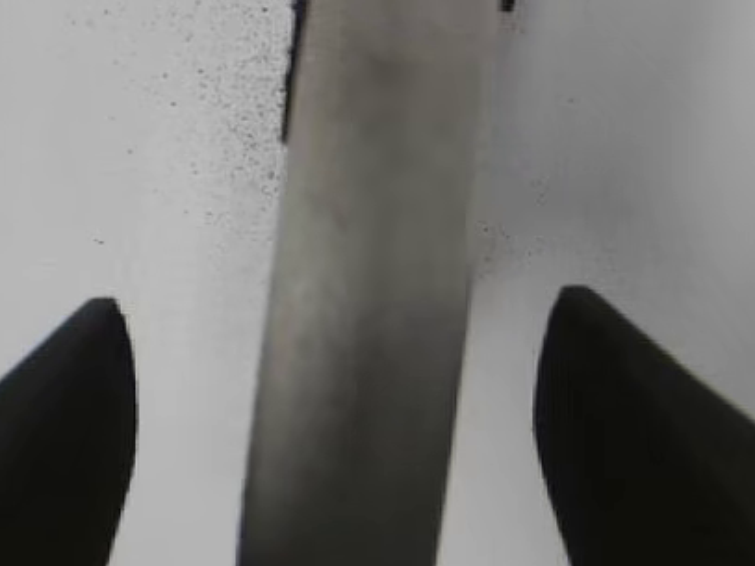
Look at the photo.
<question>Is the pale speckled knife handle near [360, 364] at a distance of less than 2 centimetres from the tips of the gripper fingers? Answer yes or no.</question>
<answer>No.</answer>
